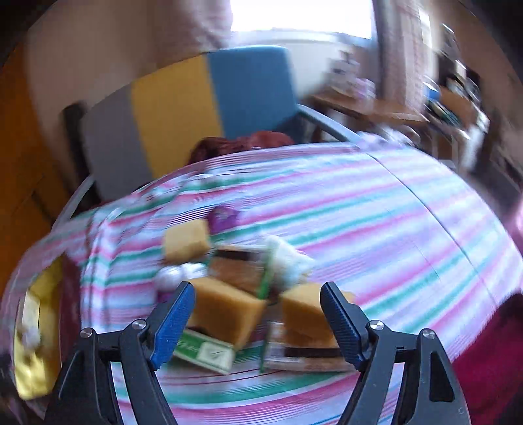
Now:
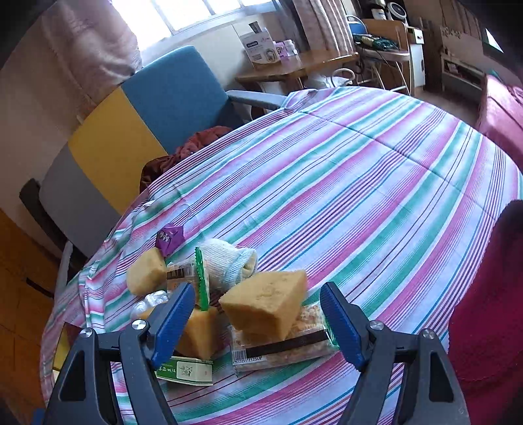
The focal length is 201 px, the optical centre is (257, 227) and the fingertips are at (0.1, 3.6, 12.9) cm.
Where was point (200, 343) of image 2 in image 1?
[243, 329]
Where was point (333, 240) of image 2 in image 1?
[376, 277]
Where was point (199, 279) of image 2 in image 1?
[265, 268]
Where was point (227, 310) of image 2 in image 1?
[285, 306]
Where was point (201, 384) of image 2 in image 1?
[223, 372]
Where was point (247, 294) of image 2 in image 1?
[311, 296]
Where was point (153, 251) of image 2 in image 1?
[200, 223]
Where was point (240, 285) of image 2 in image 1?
[300, 287]
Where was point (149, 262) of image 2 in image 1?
[195, 231]
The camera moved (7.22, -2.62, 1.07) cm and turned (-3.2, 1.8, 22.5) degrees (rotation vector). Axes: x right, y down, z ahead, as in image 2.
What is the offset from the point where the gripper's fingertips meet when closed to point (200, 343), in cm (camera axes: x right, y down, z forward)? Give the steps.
In image 1: (243, 329)
Lens distortion: too large to triangulate
Estimated depth: about 16.3 cm
Right of the camera: about -5.4 cm
Down from the camera: about 11.0 cm
From the fingertips = (right, down, depth) - fingertips = (-5.4, 11.0, 16.3) - (0.1, 3.6, 12.9) = (-5.5, 7.4, 3.4) cm
Would the fingertips close on that exact spot? no
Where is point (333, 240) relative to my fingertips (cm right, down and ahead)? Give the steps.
In image 1: (376, 277)
Lens distortion: too large to triangulate
Estimated depth: about 21.9 cm
Right of the camera: about 8.8 cm
Down from the camera: about 1.5 cm
From the fingertips = (right, down, depth) - fingertips = (8.8, 1.5, 21.9) - (0.1, 3.6, 12.9) = (8.7, -2.1, 9.0) cm
Would the fingertips close on that exact spot? no
